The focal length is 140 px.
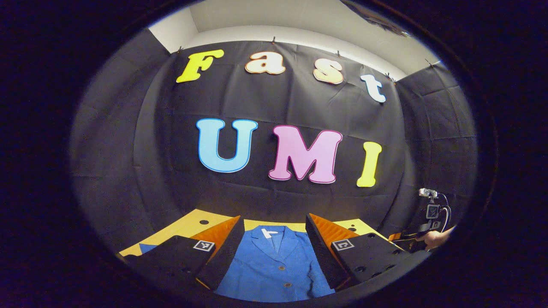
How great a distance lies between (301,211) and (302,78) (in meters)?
0.777

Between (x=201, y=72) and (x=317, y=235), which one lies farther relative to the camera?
(x=201, y=72)

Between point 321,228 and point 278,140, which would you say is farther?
point 278,140

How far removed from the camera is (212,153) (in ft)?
2.006

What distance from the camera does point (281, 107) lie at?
0.596 meters

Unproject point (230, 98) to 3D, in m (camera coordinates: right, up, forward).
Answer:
(-0.204, 0.320, 0.574)

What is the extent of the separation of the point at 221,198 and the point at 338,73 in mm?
1004

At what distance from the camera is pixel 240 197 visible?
0.665 m

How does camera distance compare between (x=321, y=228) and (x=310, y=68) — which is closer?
(x=321, y=228)

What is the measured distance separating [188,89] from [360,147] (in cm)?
101.6

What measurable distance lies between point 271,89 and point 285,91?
6.8 cm

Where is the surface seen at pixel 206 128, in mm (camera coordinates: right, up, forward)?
(-326, 159, 595)

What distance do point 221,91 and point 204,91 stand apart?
0.106m

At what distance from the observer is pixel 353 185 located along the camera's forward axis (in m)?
0.647

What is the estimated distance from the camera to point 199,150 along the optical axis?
61.5cm

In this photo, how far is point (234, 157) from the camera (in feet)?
2.010

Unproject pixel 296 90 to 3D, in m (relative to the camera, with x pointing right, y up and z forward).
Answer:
(0.106, 0.365, 0.575)

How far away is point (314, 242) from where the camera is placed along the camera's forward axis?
0.094 m

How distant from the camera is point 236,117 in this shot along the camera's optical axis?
0.591m

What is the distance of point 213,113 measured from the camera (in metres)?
0.586

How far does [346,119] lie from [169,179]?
1091 millimetres
